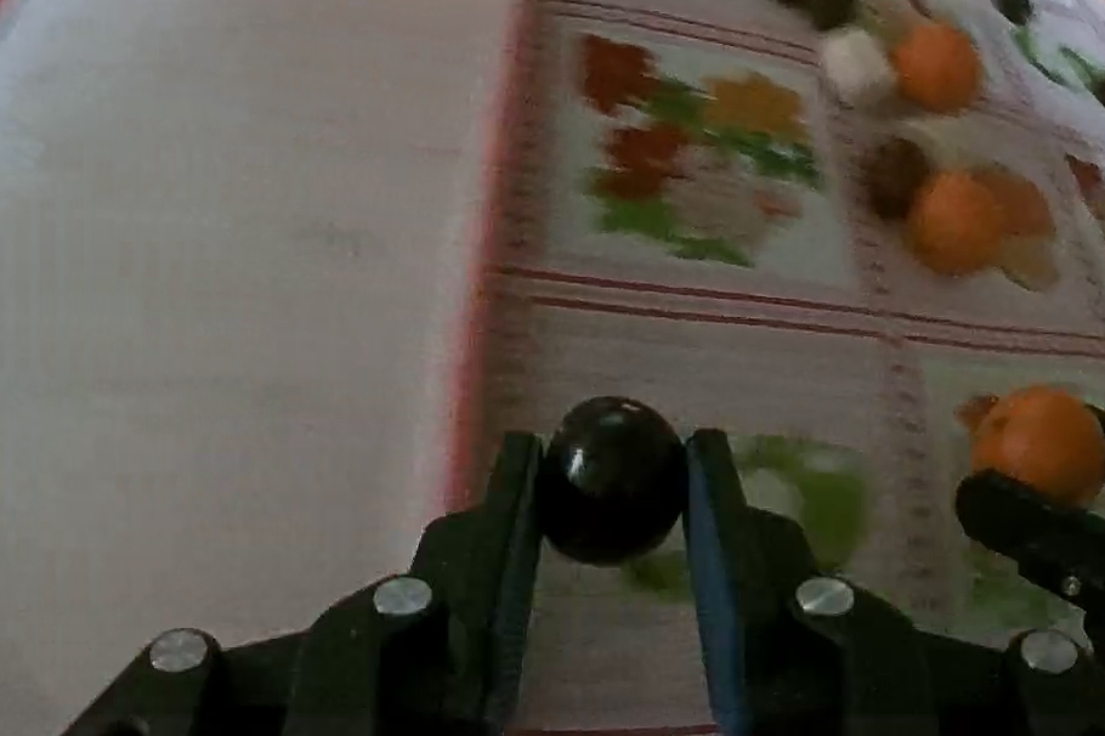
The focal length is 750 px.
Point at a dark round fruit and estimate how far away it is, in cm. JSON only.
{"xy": [610, 494], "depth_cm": 11.0}
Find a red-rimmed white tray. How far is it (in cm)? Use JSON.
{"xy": [124, 346], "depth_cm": 16.4}
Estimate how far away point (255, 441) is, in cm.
16.3
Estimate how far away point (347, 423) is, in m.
0.172
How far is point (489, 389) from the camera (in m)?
0.189
